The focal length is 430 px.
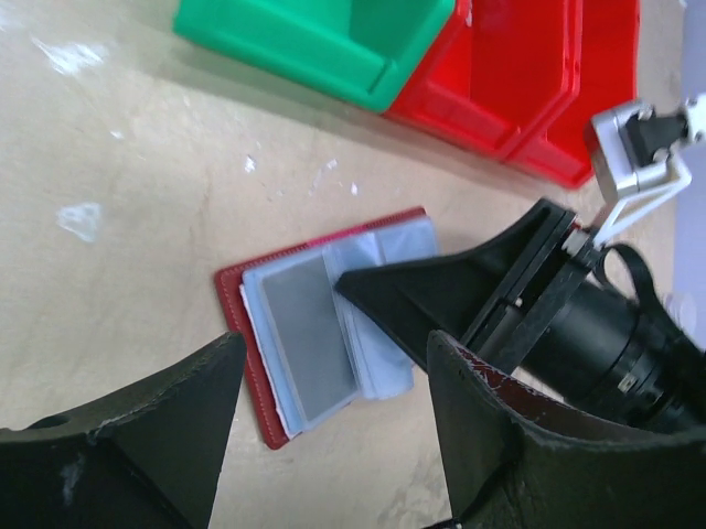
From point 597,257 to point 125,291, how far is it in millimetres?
207

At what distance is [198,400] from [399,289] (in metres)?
0.14

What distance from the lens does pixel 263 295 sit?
22.5 centimetres

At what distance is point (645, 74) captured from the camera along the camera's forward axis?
0.58 m

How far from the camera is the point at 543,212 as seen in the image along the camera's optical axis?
19.0cm

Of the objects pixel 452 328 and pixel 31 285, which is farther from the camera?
pixel 452 328

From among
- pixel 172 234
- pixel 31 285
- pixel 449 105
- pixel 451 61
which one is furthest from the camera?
pixel 451 61

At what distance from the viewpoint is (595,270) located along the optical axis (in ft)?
0.64

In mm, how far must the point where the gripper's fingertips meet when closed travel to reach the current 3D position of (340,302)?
104

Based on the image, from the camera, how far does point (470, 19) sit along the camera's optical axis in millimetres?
347

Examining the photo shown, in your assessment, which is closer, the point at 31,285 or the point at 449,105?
the point at 31,285

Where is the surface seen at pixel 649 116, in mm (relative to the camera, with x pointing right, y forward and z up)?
(124, 181, 65)

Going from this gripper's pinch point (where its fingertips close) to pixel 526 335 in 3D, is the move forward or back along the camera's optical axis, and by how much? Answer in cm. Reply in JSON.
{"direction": "forward", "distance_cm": 4.0}

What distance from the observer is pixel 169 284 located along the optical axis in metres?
0.21

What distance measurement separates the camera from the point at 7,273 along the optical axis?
0.553ft

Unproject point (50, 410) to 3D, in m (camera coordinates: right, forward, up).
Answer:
(-0.129, 0.177, -0.059)

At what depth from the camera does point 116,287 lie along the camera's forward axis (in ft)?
0.63

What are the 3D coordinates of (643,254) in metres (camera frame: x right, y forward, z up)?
(0.387, 0.576, 0.020)

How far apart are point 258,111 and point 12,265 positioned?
0.14m

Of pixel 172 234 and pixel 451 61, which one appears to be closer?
pixel 172 234

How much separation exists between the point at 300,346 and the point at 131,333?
3.34 inches

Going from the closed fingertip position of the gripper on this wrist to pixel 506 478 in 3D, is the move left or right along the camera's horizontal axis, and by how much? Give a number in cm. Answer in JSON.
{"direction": "right", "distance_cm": 3.4}

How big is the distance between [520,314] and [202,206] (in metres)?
0.16

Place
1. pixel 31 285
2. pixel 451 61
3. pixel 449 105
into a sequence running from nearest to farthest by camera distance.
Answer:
pixel 31 285
pixel 449 105
pixel 451 61

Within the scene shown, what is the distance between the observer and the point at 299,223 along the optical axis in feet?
0.82

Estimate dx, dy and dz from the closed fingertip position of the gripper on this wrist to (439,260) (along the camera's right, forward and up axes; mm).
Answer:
(49, 70, 29)

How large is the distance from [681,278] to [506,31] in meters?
0.55
